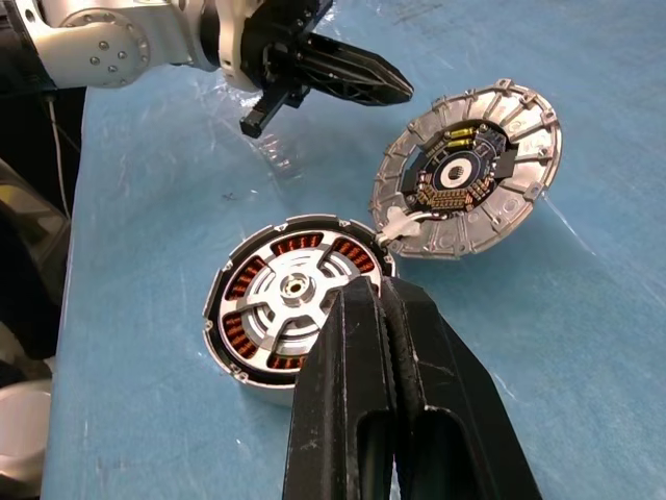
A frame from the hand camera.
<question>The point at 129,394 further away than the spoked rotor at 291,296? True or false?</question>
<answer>True</answer>
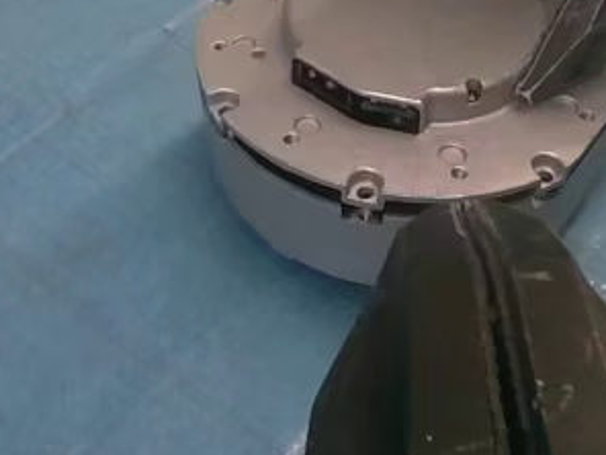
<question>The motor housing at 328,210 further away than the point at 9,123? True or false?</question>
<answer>False</answer>
